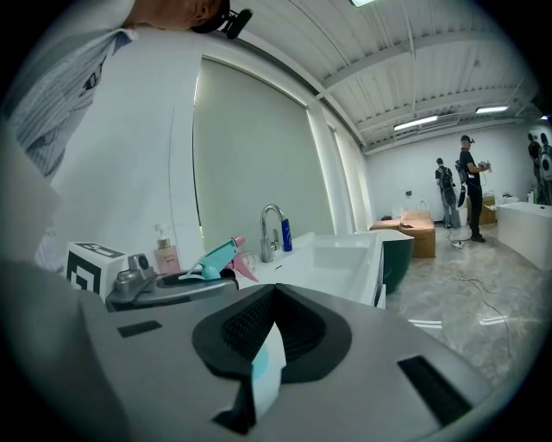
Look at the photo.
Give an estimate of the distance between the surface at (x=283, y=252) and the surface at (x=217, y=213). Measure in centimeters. roughly 42.2 centimeters
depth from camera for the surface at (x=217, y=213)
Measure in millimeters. roughly 685 millimeters
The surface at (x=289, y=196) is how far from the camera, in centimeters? roughly 111.8 centimeters
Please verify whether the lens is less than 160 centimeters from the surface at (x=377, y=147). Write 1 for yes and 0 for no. 0
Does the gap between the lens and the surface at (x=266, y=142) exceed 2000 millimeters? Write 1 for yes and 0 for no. 0
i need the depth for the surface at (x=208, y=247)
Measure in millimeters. roughly 620 millimeters
